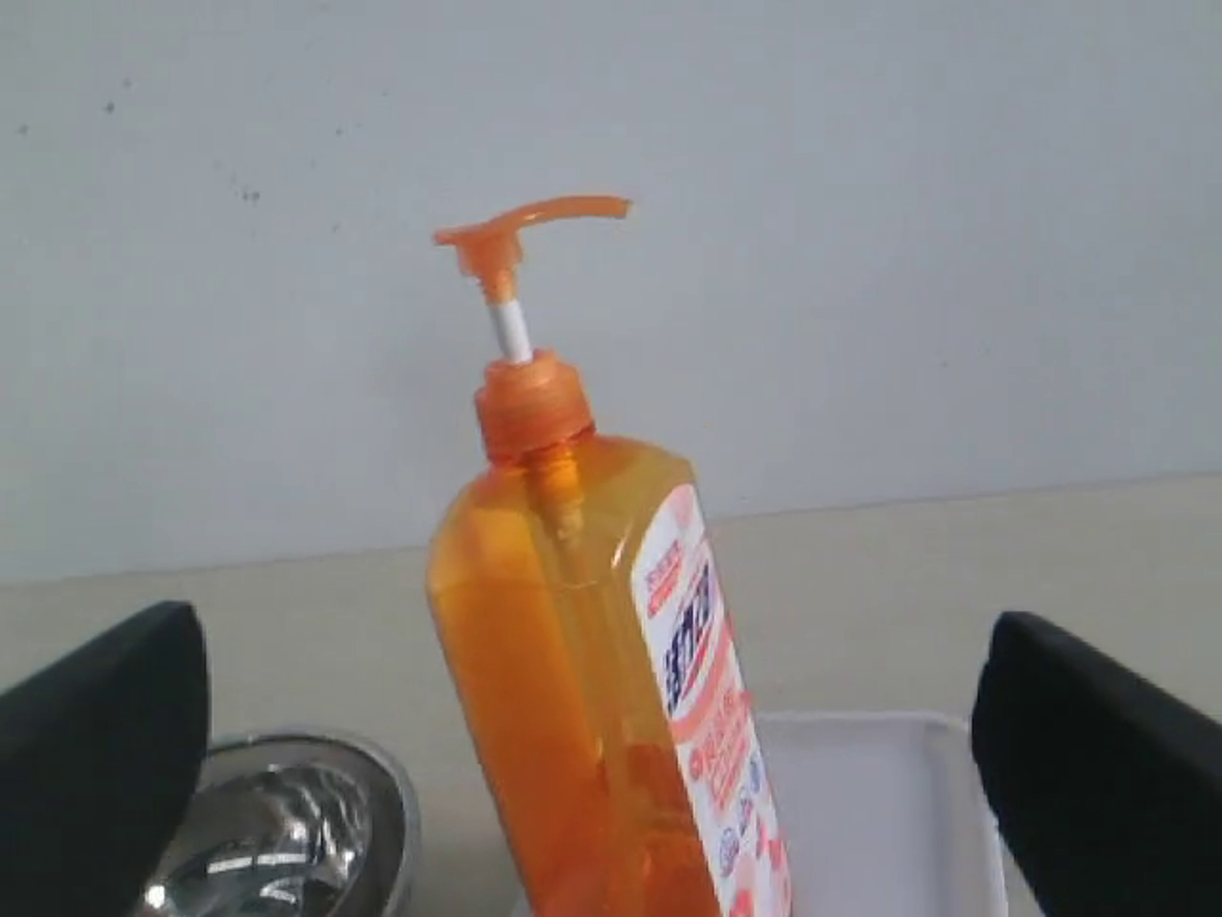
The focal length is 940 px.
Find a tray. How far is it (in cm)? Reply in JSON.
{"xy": [888, 826], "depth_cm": 39.9}
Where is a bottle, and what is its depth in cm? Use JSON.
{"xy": [575, 591], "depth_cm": 27.5}
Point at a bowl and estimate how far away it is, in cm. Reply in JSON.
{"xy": [298, 826], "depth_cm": 43.1}
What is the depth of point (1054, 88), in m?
0.537
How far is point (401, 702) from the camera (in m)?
0.600
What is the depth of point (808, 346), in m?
0.640
